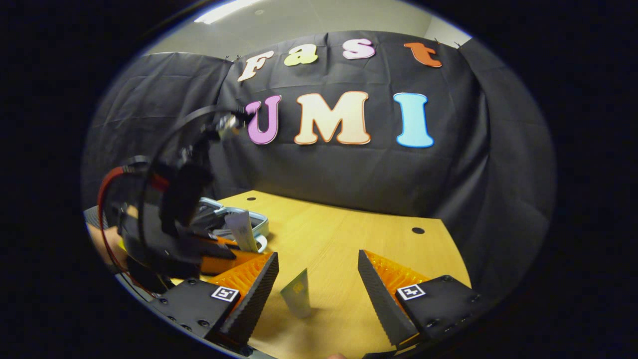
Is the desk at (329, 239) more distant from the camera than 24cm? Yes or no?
Yes
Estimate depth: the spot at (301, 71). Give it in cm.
70.1cm
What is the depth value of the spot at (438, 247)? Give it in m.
0.391m
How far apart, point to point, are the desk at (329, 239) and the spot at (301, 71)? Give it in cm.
98.2cm
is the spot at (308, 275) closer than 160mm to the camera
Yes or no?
No
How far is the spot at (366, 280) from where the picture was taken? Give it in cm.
11.8cm
